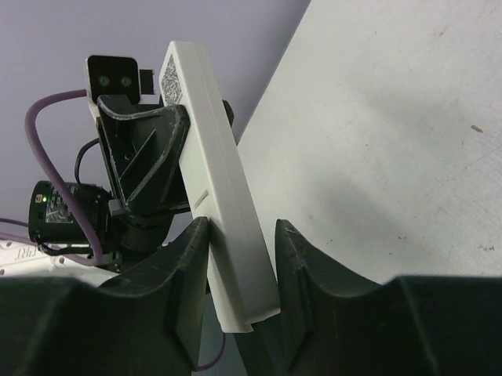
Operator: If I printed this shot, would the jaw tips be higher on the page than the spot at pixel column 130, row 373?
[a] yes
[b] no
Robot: a
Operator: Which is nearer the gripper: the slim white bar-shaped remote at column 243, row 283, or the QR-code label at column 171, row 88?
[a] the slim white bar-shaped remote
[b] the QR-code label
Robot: a
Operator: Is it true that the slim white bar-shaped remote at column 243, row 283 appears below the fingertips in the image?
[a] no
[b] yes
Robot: b
